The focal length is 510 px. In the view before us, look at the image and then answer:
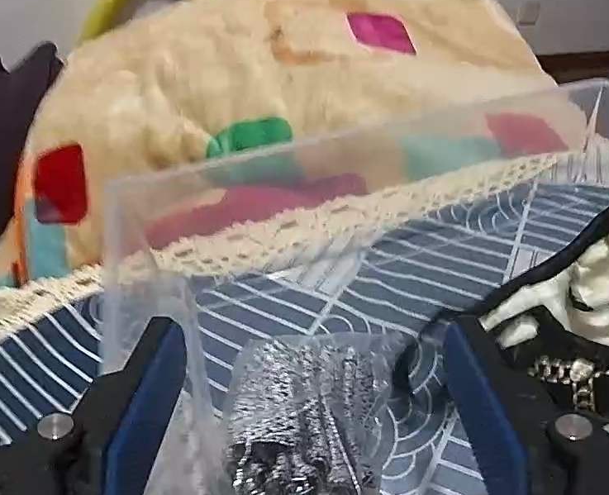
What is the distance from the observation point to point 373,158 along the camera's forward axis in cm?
22.3

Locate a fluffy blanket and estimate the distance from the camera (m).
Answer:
(283,61), 0.575 m

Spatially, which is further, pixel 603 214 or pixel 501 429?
pixel 603 214

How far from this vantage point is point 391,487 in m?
0.176

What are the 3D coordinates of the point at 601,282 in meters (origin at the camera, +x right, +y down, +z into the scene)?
(0.122, 0.017, 0.184)

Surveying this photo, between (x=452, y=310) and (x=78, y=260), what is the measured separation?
0.396 meters

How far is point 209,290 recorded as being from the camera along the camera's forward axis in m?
0.255

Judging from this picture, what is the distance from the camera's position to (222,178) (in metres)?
0.211

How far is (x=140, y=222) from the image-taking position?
0.214m

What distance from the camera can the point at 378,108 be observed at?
1.722ft

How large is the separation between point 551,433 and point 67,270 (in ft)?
1.611

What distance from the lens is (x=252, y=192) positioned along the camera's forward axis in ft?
0.717

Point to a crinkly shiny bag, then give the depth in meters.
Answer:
(300, 433), 0.162 meters

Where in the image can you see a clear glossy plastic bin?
(606, 111)

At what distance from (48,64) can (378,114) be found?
1.573 ft

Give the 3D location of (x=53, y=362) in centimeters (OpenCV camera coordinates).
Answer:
(-12.5, 6.0, 22.8)

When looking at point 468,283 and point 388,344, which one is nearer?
point 388,344

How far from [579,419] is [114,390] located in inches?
3.27

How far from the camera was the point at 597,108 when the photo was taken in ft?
0.774

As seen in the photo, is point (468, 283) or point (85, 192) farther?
point (85, 192)
